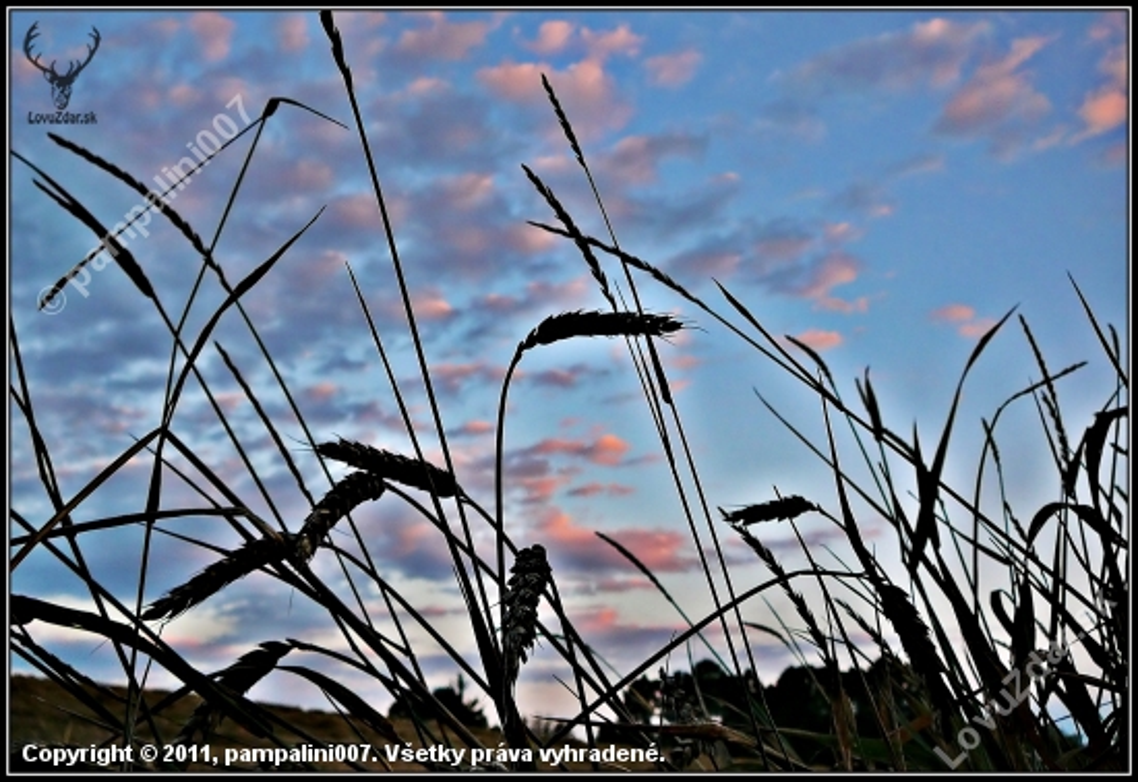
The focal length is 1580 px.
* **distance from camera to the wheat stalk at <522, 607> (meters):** 0.87
